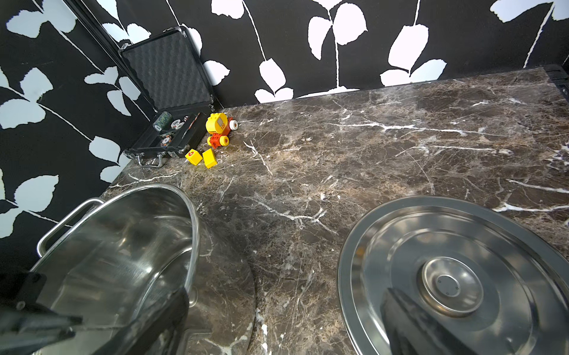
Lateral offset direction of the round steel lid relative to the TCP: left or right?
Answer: Right, as far as I can tell.
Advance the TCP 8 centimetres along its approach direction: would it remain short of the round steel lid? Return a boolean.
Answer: True
